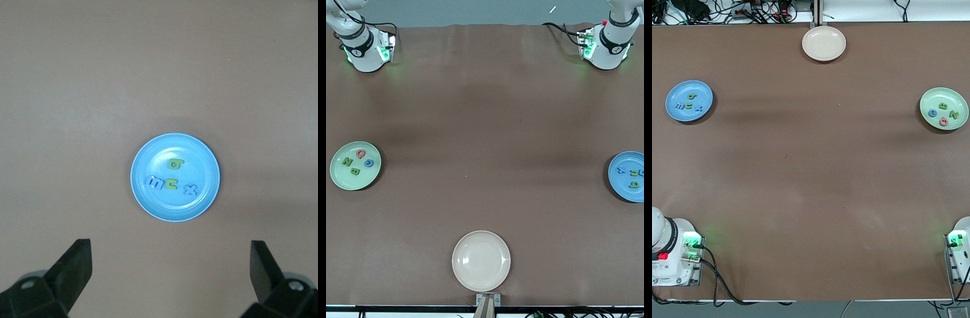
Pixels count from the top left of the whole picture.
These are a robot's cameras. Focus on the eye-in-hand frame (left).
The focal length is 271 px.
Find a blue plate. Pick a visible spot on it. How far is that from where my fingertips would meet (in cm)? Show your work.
Where the fingertips would meet: pixel (170, 255), depth ≈ 16.4 cm
Blue plate: pixel (148, 205), depth ≈ 61.9 cm
Forward = object depth - fingertip depth = 61.9 - 16.4 = 45.5 cm
Right of the fingertips ≈ -7.9 cm
Down from the fingertips ≈ 5.6 cm
Straight-line distance = √(forward² + right² + down²) = √(45.5² + (-7.9)² + 5.6²) = 46.5 cm
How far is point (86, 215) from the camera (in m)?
0.64
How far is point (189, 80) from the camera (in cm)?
62.1
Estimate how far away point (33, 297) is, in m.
0.10
